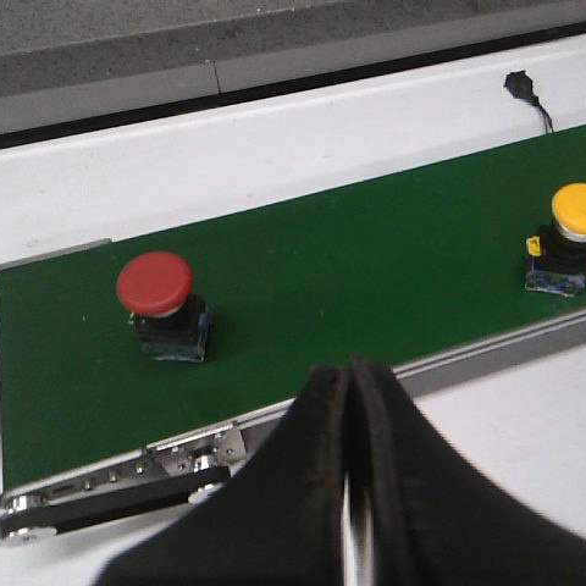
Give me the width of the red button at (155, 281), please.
1.5 inches
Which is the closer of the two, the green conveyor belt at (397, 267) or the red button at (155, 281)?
the red button
